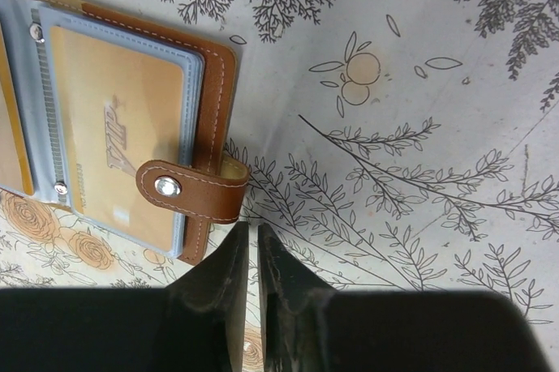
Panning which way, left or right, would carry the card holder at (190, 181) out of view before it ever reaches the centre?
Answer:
Right
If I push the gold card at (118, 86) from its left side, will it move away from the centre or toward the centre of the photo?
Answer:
Toward the centre
